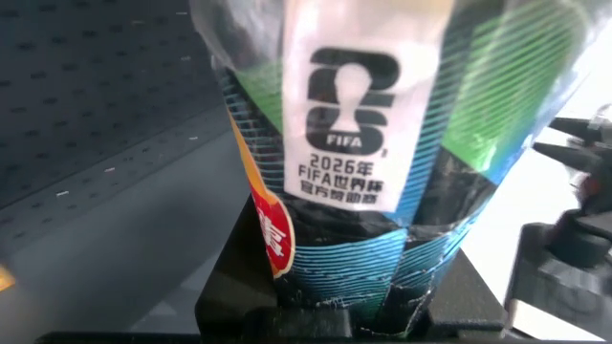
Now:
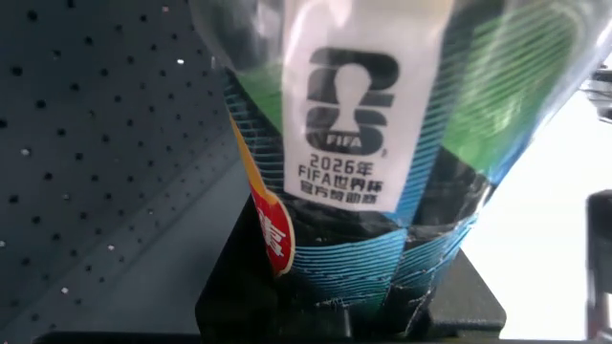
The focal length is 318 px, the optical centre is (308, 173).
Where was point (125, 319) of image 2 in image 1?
[108, 229]
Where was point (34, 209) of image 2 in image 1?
[62, 114]
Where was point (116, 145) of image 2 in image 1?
[133, 83]
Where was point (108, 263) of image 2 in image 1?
[103, 181]
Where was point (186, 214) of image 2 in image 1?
[175, 163]
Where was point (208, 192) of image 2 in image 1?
[197, 151]
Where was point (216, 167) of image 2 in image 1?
[208, 131]
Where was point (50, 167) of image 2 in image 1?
[81, 84]
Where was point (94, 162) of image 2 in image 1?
[113, 92]
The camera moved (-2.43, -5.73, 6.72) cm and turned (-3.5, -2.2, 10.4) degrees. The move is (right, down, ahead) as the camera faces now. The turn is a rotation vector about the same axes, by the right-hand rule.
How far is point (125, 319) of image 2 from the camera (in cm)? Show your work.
In image 1: (108, 229)
Lens distortion: small
Without the rotation = (108, 229) rotated by (3.5, 2.2, -10.4) degrees = (138, 241)
Parallax in y = 241 − 319 = -78 px
Pixels from centre = 241 − 173 = 68 px
Depth = (focal length × move down − pixels from centre × move ahead) ÷ parallax = (318 × (-5.73) − 68 × 6.72) ÷ (-78) = (-1822.14 − 456.96) ÷ (-78) = -2279.1 ÷ (-78) = 29.2 cm
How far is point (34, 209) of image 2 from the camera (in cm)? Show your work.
In image 1: (62, 114)
Lens distortion: small
Without the rotation = (62, 114) rotated by (3.5, 2.2, -10.4) degrees = (71, 139)
Parallax in y = 139 − 209 = -70 px
Pixels from centre = 139 − 173 = -34 px
Depth = (focal length × move down − pixels from centre × move ahead) ÷ parallax = (318 × (-5.73) − (-34) × 6.72) ÷ (-70) = (-1822.14 − (-228.48)) ÷ (-70) = -1593.66 ÷ (-70) = 22.8 cm
